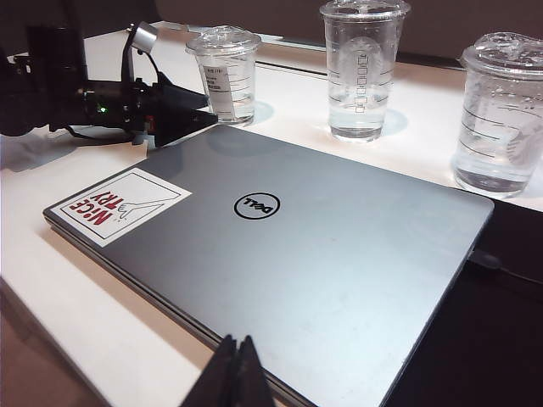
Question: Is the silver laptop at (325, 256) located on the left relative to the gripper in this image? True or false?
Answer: False.

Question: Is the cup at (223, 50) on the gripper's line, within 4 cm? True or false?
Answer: False.

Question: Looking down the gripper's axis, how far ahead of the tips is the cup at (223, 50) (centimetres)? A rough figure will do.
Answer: 42 cm.

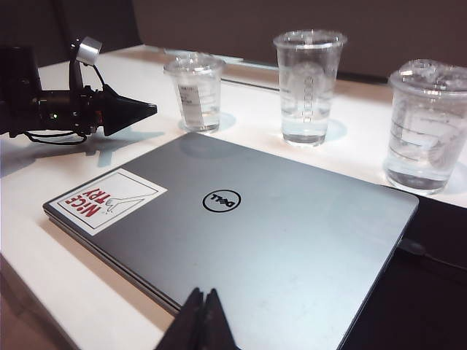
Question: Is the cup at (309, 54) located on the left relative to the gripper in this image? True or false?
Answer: False.

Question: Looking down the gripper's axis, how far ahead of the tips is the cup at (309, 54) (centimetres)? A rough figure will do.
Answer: 36 cm.

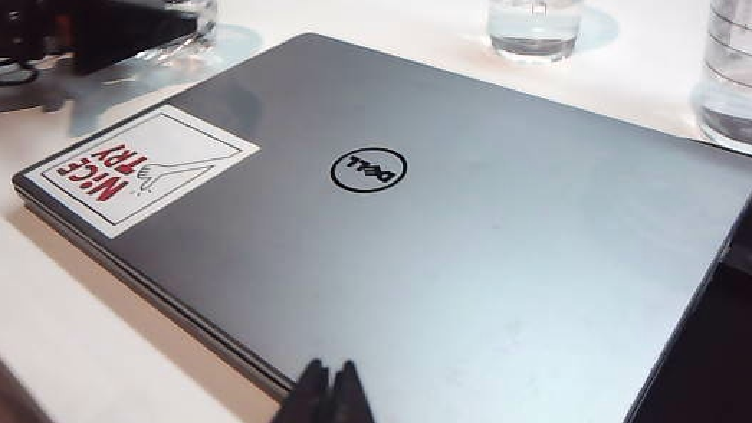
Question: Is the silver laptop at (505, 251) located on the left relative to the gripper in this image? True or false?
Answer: False.

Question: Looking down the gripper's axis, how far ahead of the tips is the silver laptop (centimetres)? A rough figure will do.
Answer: 15 cm.

